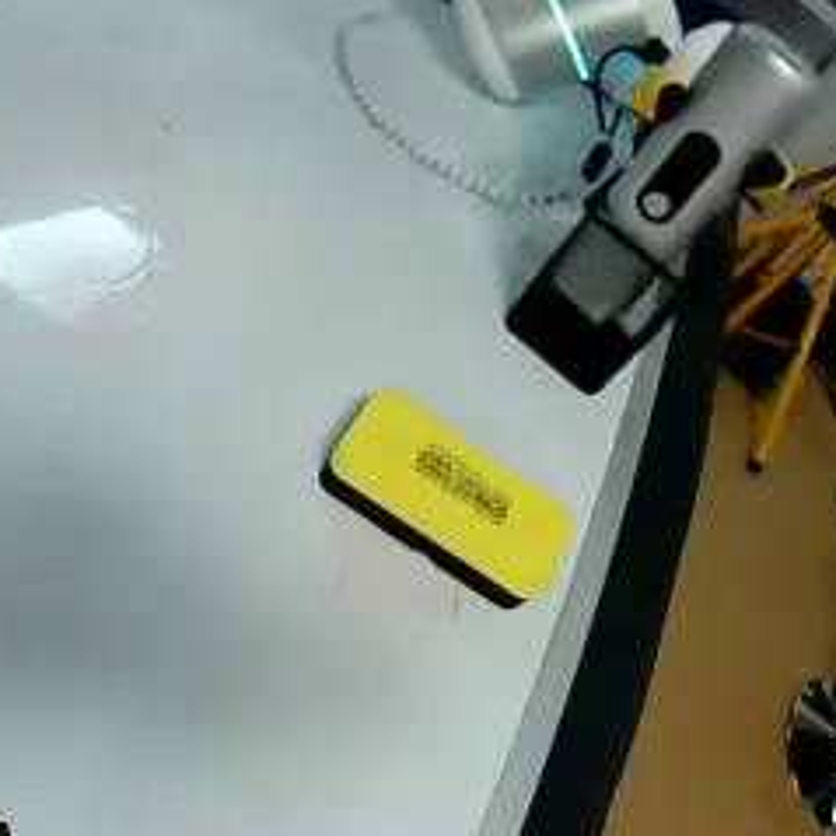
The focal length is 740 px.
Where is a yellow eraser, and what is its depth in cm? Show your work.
Pixel: (421, 480)
Edge pixels: (347, 429), (554, 572)
Span in pixels = √((554 - 347)² + (572 - 429)²) = 252 px
Actual span ≈ 11.0 cm
Distance = focal length · actual span / span in pixels = 740 · 11.0 / 252 = 32.3 cm
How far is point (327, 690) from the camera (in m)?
0.281
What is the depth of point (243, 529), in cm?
29.5
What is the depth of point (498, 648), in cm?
32.2
